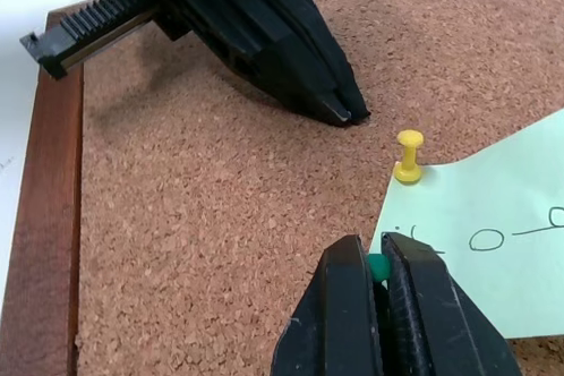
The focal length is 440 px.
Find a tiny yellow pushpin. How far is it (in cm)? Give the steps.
Location: (407, 171)
Endpoints: (406, 183), (409, 131)
Span in pixels = √((409 - 406)² + (183 - 131)²) = 52 px
Physical span ≈ 1.5 cm
Depth = focal length · physical span / span in pixels = 440 · 1.5 / 52 = 12.7 cm
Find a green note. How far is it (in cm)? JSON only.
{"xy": [563, 225], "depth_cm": 9.9}
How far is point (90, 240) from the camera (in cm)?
12.7
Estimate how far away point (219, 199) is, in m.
0.129
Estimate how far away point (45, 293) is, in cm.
11.8
